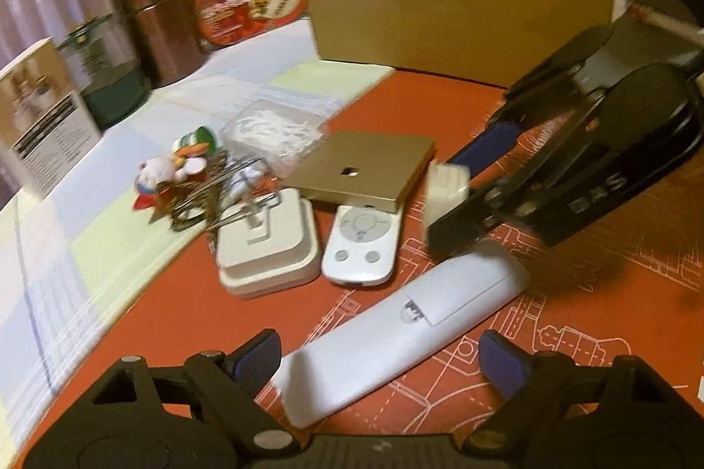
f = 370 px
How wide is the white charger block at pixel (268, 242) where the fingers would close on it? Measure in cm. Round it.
About 6 cm.
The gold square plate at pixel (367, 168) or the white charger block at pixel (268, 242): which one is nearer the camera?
The white charger block is closer to the camera.
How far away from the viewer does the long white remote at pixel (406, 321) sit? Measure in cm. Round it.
Depth: 18 cm.
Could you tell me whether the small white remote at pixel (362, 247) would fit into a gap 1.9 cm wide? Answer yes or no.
No.
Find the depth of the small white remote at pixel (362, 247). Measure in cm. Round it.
Looks like 21 cm.
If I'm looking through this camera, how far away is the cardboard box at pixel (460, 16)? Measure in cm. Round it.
That's 30 cm.
